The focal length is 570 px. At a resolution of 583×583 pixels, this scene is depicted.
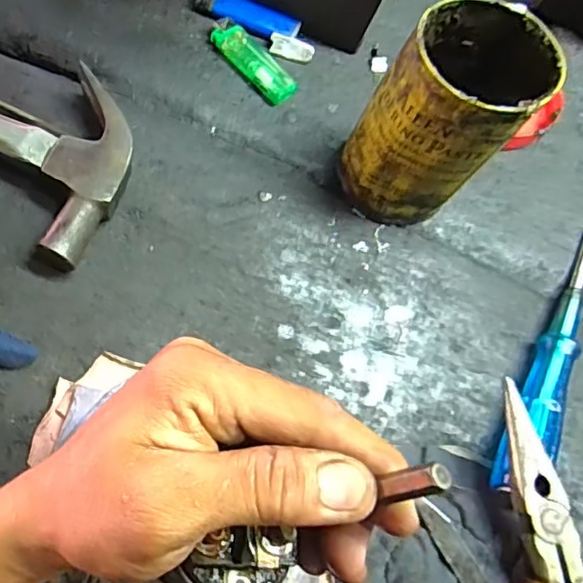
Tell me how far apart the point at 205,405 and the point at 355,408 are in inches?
7.11

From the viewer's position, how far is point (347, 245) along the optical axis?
391 mm

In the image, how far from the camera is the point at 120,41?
410mm

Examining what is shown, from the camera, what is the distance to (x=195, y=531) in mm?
169

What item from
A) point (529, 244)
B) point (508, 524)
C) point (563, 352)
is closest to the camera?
point (508, 524)

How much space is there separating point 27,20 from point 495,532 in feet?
1.50

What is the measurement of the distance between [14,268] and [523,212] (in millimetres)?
345

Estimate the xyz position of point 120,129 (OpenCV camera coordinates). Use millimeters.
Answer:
(-112, -103, 350)

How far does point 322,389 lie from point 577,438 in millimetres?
149

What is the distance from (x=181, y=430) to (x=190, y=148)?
0.834ft

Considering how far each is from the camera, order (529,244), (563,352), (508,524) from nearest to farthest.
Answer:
(508,524) < (563,352) < (529,244)

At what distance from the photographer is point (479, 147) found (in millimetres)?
338

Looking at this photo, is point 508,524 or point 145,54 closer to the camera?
point 508,524

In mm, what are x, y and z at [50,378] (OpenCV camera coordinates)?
(-142, 51, 308)

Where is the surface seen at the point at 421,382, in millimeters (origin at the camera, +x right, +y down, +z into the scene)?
(70, 55, 371)

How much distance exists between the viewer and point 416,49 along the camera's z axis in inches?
12.39

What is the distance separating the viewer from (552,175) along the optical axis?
0.47 meters

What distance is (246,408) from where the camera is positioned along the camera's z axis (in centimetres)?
18.8

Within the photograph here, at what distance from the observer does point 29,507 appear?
192 mm

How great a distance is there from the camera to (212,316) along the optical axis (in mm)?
348

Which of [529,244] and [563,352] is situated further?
[529,244]

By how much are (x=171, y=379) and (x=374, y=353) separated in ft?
0.66
